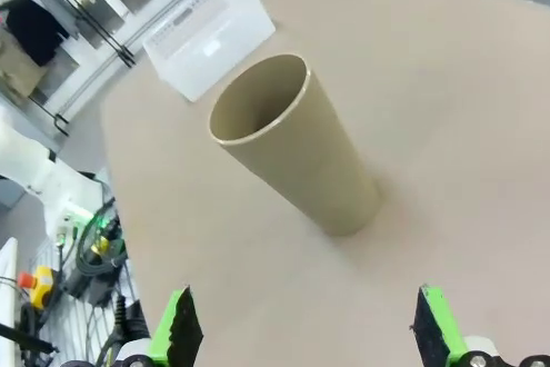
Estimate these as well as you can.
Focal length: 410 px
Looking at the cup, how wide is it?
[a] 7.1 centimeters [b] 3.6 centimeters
a
